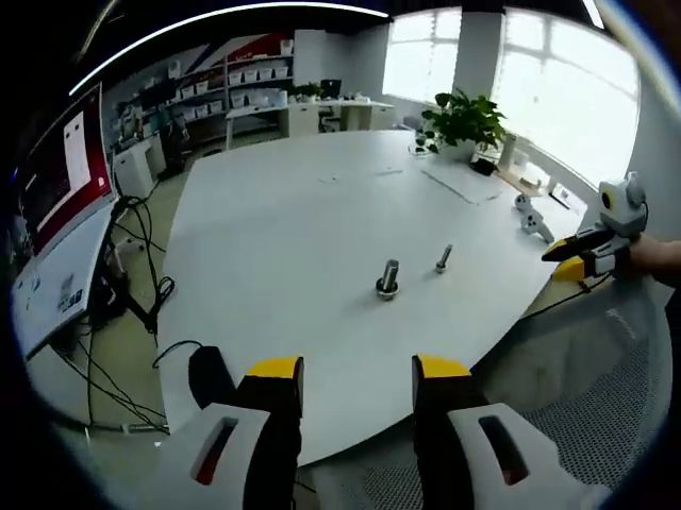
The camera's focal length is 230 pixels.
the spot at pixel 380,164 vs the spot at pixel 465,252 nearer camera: The spot at pixel 465,252
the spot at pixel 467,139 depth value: 0.83 meters
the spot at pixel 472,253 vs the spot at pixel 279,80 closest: The spot at pixel 472,253
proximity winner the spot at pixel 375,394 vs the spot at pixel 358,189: The spot at pixel 375,394
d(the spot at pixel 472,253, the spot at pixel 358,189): 0.35 meters
